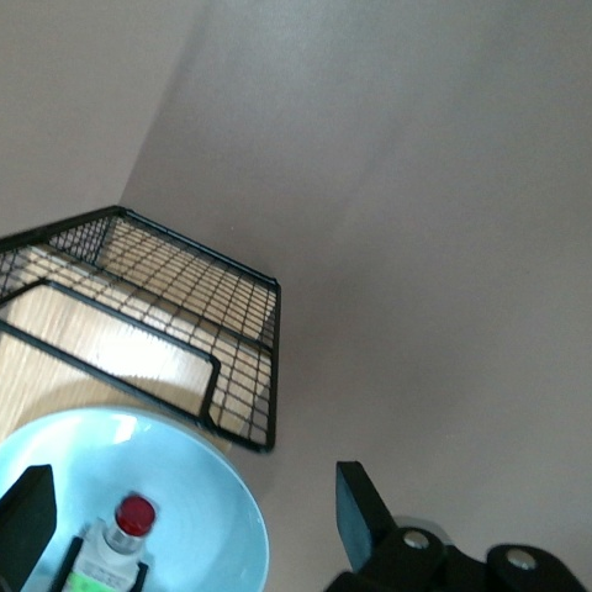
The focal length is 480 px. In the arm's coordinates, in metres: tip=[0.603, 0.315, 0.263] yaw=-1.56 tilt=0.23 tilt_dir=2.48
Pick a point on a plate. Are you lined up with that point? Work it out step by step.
Plate: at (201, 489)
Spot straight below the gripper: (235, 343)
Offset right in the image ≈ -0.019 m
Offset up in the image ≈ -0.089 m
Image right, in the arm's axes = (cos(yaw), sin(yaw)) = (cos(-1.56), sin(-1.56)) = (0.011, -1.000)
Image up, in the arm's axes = (-sin(yaw), cos(yaw)) = (1.000, 0.011)
Move = offset right × image right + offset up × image up = -0.019 × (0.011, -1.000) + (-0.089) × (1.000, 0.011) = (-0.089, 0.018) m
New position = tip + move = (0.603, 0.315) + (-0.089, 0.018) = (0.514, 0.333) m
Distance to move = √((-0.089)² + 0.018²) = 0.091 m
Lined up (within 0.02 m)? 0.091 ≥ 0.02, so no
